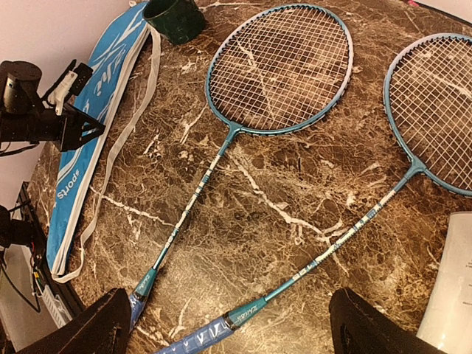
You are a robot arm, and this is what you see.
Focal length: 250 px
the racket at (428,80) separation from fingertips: 324 mm
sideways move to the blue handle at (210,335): left: 21 mm
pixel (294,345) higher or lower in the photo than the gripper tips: lower
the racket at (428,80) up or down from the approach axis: up
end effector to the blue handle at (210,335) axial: 81 mm
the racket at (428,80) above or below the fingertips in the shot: above
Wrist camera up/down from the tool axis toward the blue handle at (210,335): down
